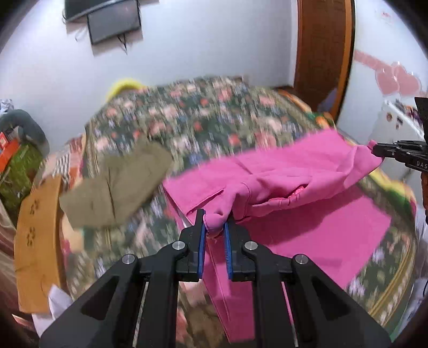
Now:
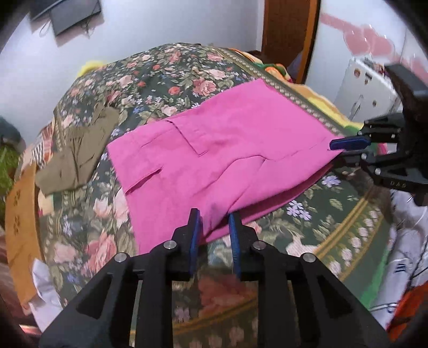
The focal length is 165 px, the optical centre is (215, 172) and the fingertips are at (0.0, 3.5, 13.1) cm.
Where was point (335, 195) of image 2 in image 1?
[381, 268]
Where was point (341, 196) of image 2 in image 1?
[385, 269]
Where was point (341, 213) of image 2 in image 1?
[383, 285]
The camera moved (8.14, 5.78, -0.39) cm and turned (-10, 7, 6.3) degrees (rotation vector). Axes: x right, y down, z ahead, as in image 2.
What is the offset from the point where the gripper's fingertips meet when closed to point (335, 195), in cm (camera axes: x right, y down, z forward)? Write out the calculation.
Same point in image 1: (381, 268)
Lens distortion: too large to triangulate
Estimated depth ≈ 14.8 cm
Right of the camera ≈ 13.4 cm
Down from the camera ≈ 2.5 cm
Offset = (right, down, depth) − fingertips = (13.4, 2.5, 14.8) − (0.0, 3.5, 13.1) = (13.4, -1.0, 1.7) cm
Between the fingers? no
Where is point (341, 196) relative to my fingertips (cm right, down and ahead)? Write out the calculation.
Same point in image 1: (385, 269)
Lens distortion: too large to triangulate
Estimated depth ≈ 14.4 cm
Right of the camera ≈ 14.2 cm
Down from the camera ≈ 2.7 cm
Offset = (right, down, depth) − fingertips = (14.2, 2.7, 14.4) − (0.0, 3.5, 13.1) = (14.2, -0.8, 1.3) cm
Between the fingers? no
